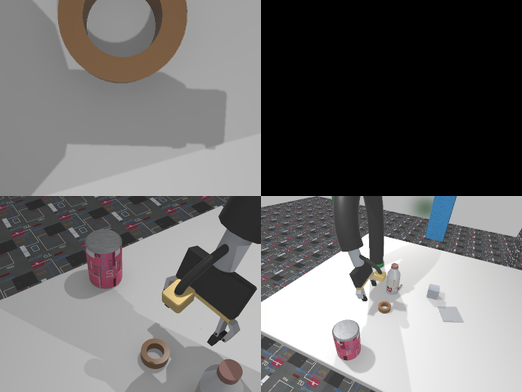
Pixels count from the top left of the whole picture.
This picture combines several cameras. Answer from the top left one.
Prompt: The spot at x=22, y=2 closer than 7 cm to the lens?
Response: no

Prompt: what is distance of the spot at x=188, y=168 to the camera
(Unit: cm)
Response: 14.5 cm or so.

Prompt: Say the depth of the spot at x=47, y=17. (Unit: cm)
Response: About 13.9 cm from the camera.

